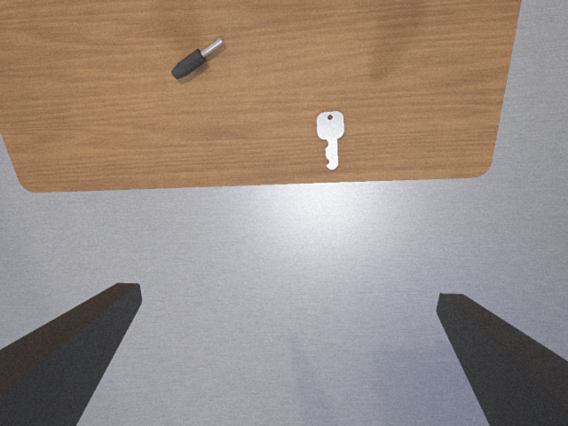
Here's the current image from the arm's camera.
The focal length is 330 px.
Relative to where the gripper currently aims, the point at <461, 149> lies 12.7 cm right and 1.9 cm up.
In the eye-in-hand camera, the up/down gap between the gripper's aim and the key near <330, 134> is 3.0 cm up.
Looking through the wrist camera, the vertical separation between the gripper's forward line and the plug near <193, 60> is 8.0 cm up.
